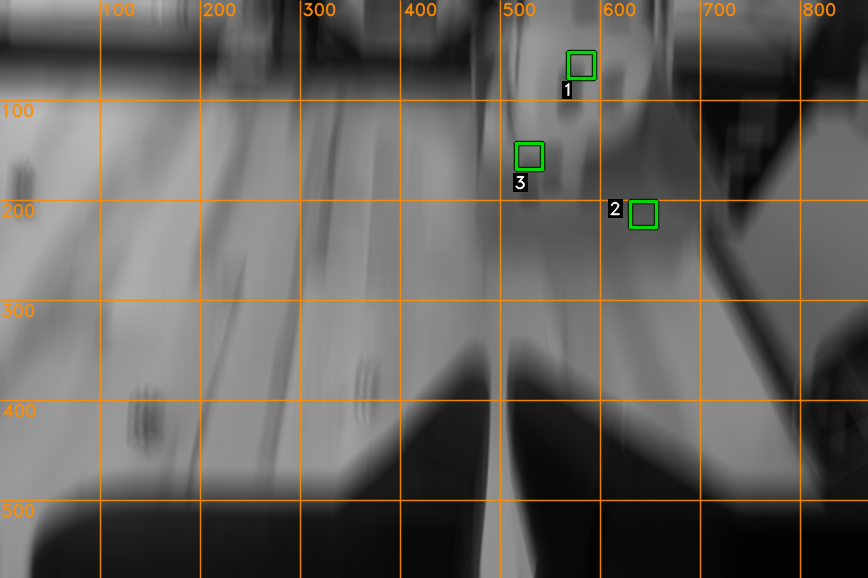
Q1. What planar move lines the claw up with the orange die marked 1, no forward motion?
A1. right by 7.3 centimetres, up by 7.1 centimetres

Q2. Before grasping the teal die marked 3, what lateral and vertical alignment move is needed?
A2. right by 4.8 centimetres, up by 0.8 centimetres

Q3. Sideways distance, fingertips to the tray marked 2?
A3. right by 12.9 centimetres

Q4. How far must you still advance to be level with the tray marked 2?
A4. about 28.7 centimetres

